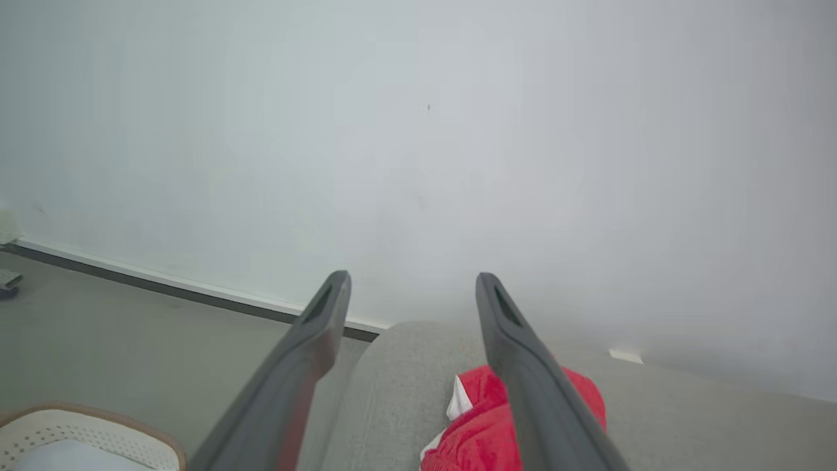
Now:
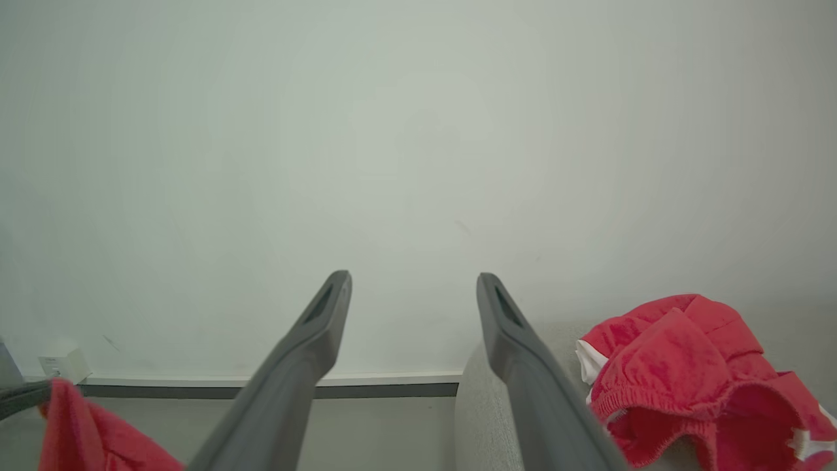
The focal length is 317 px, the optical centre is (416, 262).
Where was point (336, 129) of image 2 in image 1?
[300, 48]
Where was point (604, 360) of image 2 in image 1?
[468, 406]
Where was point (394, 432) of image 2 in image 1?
hidden
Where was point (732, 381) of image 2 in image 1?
out of view
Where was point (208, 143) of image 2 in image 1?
[148, 21]
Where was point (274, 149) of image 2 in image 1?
[224, 50]
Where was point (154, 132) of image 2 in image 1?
out of view
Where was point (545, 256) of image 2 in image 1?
[493, 249]
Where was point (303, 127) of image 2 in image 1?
[261, 34]
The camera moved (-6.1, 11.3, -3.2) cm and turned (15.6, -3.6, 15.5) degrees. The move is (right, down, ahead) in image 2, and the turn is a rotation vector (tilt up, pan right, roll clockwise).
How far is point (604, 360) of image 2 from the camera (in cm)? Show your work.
Match in image 1: (468, 406)
Lens distortion: small
With the camera's turn undone = (468, 406) rotated by (-15.6, 3.6, -15.5) degrees = (557, 503)
Parallax in y = 503 - 360 = 143 px
Pixels from centre = 503 - 262 = 241 px
Depth = (focal length × move down - pixels from centre × move ahead) / parallax = (317 × 11.3 - 241 × (-3.2)) / 143 = (3582.1 - (-771.2)) / 143 = 4353.3 / 143 = 30.4 cm
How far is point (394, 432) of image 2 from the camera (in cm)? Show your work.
Match in image 1: hidden, so can't triangulate
Estimated depth ≈ 70.9 cm
